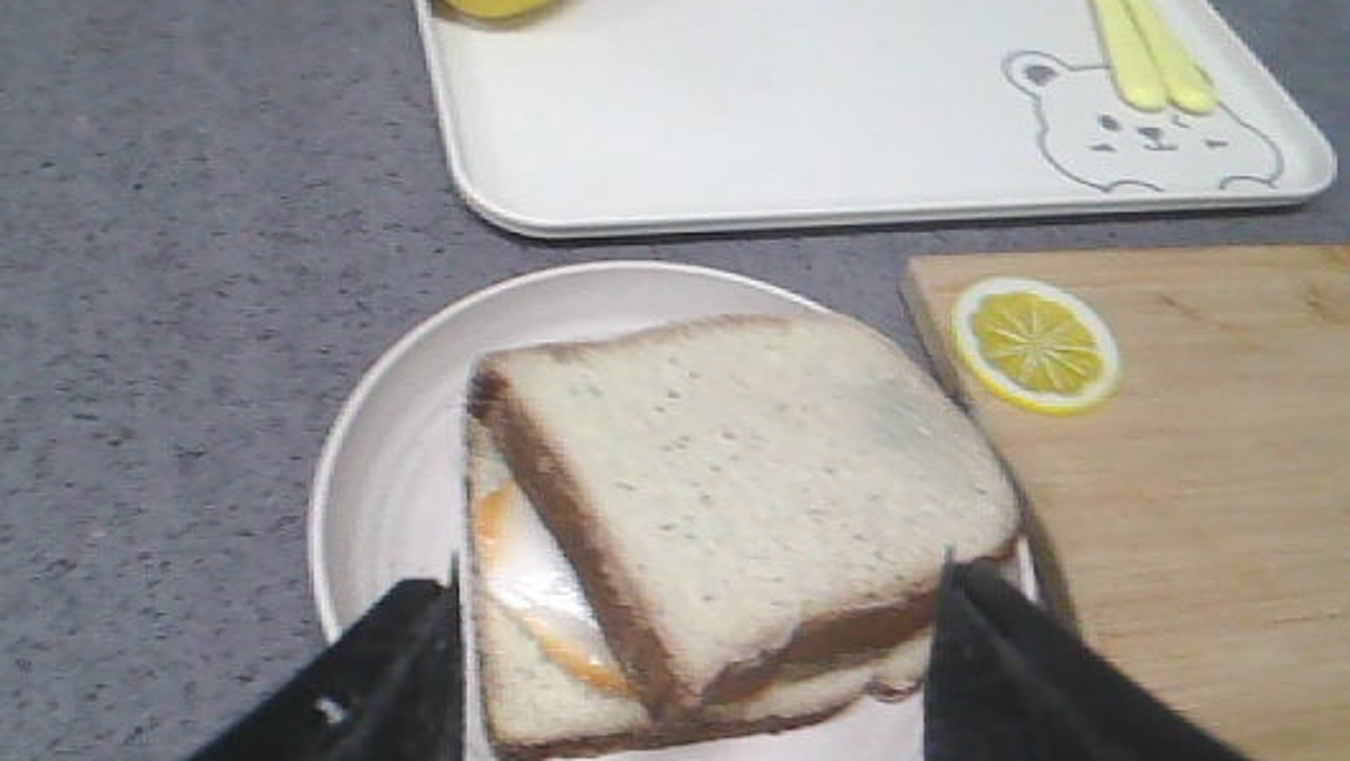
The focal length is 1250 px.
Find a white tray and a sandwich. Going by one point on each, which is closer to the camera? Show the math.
White tray: at (828, 34), depth ≈ 55.4 cm
Sandwich: at (720, 506), depth ≈ 31.6 cm
Comparison: 31.6 < 55.4
Closer: sandwich
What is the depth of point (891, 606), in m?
0.311
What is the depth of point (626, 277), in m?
0.400
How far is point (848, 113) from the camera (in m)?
0.518
